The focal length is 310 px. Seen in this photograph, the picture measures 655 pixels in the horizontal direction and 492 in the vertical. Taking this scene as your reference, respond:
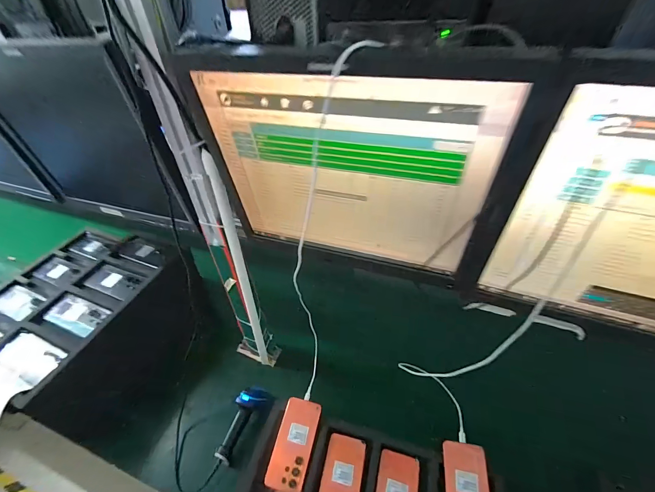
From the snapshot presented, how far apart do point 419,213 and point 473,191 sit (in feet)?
0.256

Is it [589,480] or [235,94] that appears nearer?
[235,94]

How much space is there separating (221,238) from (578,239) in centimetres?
52.2

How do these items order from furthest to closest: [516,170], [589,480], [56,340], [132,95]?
[56,340], [589,480], [132,95], [516,170]

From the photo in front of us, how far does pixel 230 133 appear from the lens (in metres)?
0.397

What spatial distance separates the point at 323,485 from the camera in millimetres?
599

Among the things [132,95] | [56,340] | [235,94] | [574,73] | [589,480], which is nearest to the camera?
[574,73]

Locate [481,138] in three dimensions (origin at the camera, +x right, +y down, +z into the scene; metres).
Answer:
(0.147, -0.102, 0.301)

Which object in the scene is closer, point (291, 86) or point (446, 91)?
point (446, 91)

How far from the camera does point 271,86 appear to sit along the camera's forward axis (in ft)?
1.087

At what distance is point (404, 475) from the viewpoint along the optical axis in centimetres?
60.1

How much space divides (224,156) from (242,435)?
23.61 inches

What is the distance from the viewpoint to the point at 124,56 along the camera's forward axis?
0.376 metres

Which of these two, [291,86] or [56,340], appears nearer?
[291,86]

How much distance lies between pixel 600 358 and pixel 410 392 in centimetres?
35.9

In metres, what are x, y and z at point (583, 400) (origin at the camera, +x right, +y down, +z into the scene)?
(0.476, 0.288, 0.582)

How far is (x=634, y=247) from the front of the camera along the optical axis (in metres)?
0.344

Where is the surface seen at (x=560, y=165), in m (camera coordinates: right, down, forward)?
(0.218, -0.076, 0.298)

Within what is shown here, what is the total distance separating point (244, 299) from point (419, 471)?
19.54 inches

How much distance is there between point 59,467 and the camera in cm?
127.9

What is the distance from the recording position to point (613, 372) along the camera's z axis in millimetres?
567

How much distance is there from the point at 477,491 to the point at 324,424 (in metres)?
0.310

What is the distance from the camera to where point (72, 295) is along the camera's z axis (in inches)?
31.22
